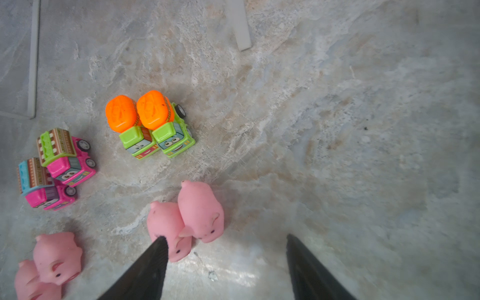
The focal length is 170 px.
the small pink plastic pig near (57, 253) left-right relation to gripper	Left.
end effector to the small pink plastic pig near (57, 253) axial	0.041 m.
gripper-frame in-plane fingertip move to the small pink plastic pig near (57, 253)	Left 0.160 m / down 0.068 m.
